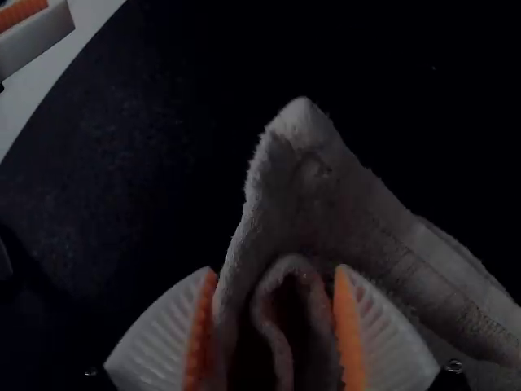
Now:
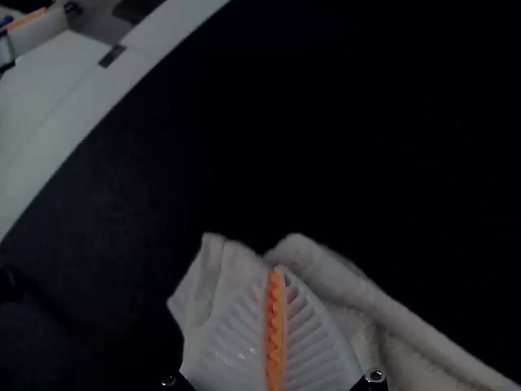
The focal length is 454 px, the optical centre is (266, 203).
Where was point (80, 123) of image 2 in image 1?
[75, 40]
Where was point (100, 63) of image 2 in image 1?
out of view
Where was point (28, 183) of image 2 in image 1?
[17, 118]
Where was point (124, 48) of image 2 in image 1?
out of view
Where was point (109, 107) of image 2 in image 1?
[107, 18]
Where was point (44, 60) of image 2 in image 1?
out of view
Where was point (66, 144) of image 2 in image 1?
[57, 67]
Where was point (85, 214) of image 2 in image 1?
[74, 154]
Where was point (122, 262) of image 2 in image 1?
[115, 221]
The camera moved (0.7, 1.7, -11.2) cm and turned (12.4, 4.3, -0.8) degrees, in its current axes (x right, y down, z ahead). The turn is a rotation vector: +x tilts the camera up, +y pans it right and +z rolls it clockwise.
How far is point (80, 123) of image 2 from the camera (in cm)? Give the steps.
In image 1: (75, 40)
Lens distortion: too large to triangulate
Depth by eye ≈ 54.1 cm
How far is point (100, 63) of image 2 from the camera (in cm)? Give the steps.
In image 1: out of view, so can't triangulate
Depth by eye ≈ 63.5 cm
